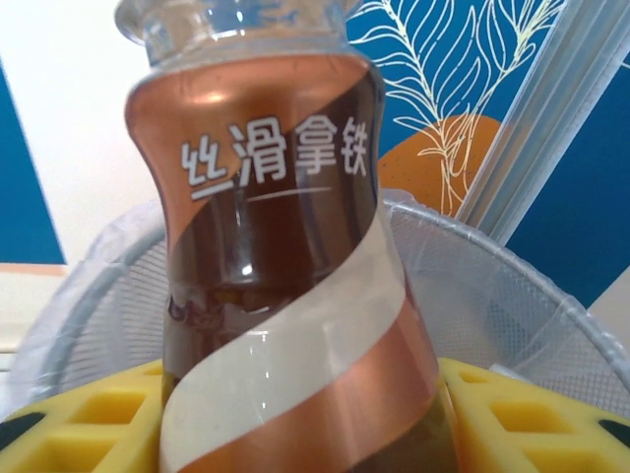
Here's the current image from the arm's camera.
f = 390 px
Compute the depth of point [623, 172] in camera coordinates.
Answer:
Point [623, 172] sits about 10.4 in away.
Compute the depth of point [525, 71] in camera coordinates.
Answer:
Point [525, 71] sits about 11.9 in away.
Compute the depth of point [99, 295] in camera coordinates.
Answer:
Point [99, 295] sits about 6.6 in away.
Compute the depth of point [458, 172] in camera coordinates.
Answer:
Point [458, 172] sits about 14.1 in away.
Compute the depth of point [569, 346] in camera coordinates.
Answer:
Point [569, 346] sits about 8.3 in away.
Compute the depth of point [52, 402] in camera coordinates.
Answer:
Point [52, 402] sits about 2.7 in away.
